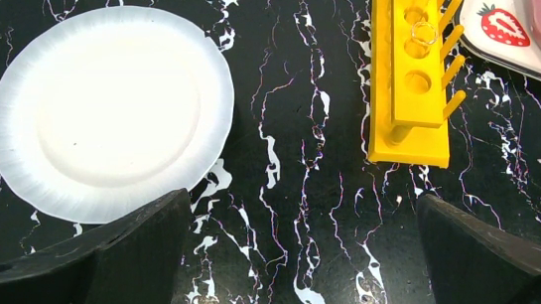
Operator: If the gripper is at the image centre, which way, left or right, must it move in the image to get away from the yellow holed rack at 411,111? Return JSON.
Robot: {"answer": "left"}
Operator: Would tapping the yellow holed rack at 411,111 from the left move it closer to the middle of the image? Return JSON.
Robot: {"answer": "no"}
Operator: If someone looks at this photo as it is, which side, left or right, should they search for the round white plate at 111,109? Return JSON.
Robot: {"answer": "left"}
